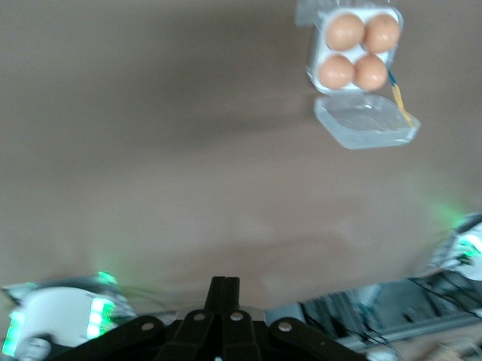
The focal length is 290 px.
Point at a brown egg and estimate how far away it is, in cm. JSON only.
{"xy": [345, 31], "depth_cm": 32.9}
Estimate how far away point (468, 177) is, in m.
0.625
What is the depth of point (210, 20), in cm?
33.3
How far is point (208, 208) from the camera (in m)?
0.525
